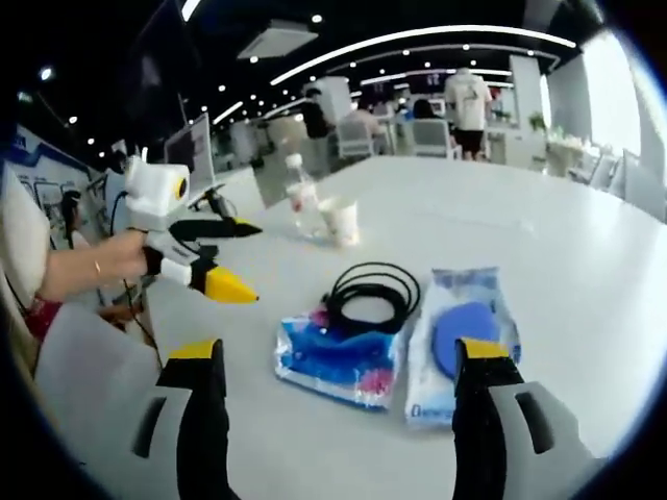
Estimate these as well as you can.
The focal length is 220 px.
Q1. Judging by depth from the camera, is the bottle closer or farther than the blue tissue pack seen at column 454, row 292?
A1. farther

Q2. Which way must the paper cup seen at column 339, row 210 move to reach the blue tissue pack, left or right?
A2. right

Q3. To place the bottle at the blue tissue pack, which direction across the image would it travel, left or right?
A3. right

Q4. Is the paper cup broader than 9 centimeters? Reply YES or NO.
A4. NO

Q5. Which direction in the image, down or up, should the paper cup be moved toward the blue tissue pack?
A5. down

